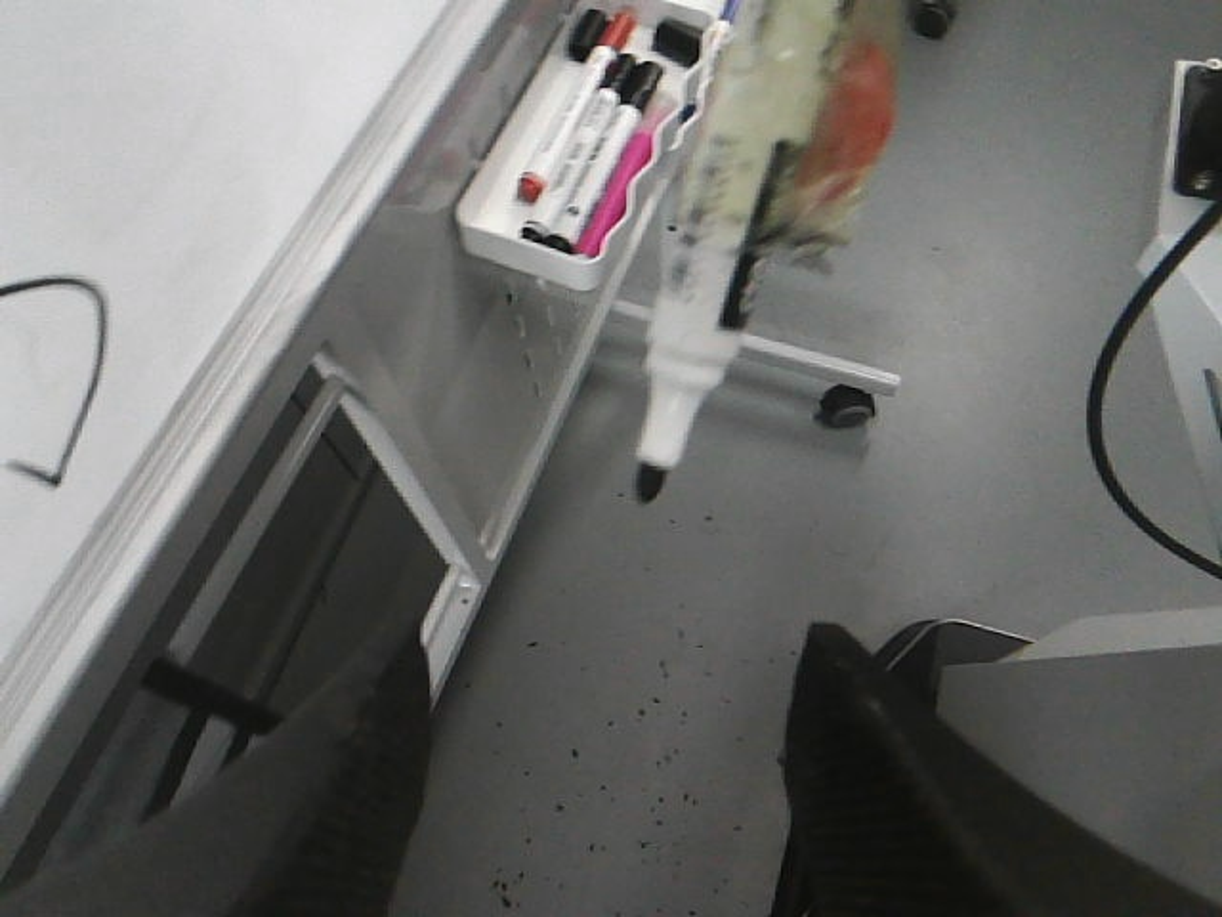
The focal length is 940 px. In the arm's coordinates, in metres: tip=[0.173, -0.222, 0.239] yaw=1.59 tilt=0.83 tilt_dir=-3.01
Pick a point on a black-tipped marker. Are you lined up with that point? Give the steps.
Black-tipped marker: at (652, 478)
Spot straight below the gripper: (691, 873)
Offset right in the image ≈ 0.005 m (measured in the arm's xy plane; from this camera angle, the point appears left of the landing spot)
Offset up in the image ≈ 0.035 m
Image right, in the arm's axes = (cos(yaw), sin(yaw)) = (cos(1.59), sin(1.59)) = (-0.019, 1.000)
Image up, in the arm's axes = (-sin(yaw), cos(yaw)) = (-1.000, -0.019)
Move = offset right * image right + offset up * image up = 0.005 * (-0.019, 1.000) + 0.035 * (-1.000, -0.019) = (-0.035, 0.004) m
Goal = tip + move = (0.173, -0.222) + (-0.035, 0.004) = (0.138, -0.218) m
Length of the move = sqrt((-0.035)^2 + 0.004^2) = 0.035 m
Lined up (within 0.02 m)? 0.035 >= 0.02, so no
